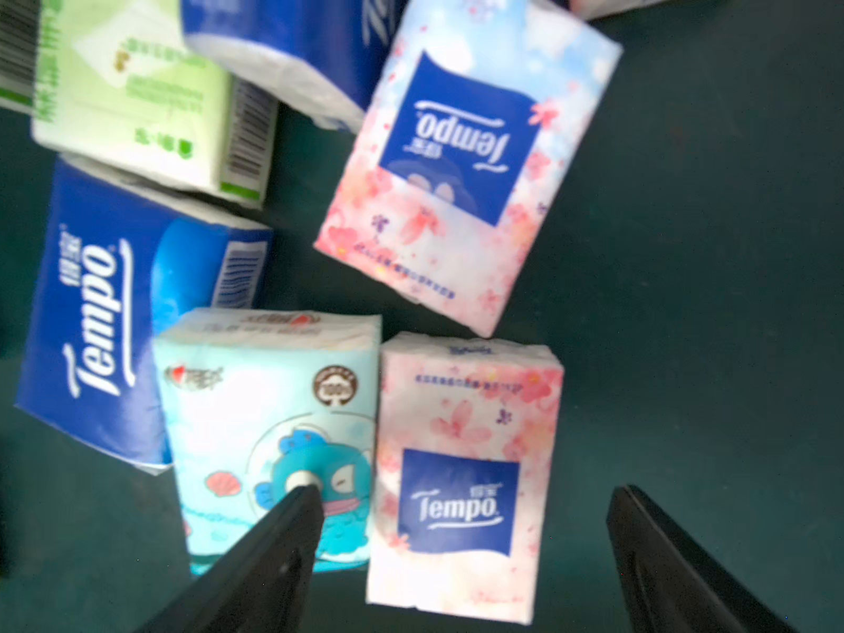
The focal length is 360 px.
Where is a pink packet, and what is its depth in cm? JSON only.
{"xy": [466, 417], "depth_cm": 10.0}
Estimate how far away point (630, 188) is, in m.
0.119
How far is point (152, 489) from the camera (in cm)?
14.5
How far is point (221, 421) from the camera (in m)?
0.093
